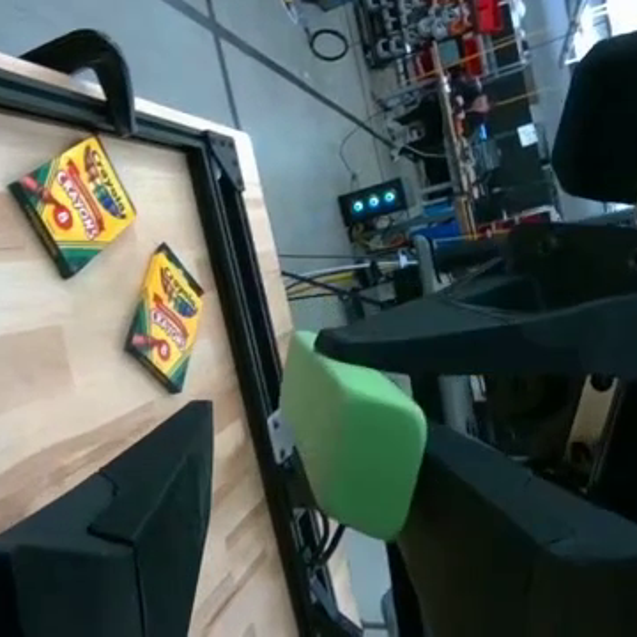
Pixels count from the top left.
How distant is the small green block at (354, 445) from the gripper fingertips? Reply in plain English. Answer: The distance from the fingertips to the small green block at (354, 445) is 27 mm.
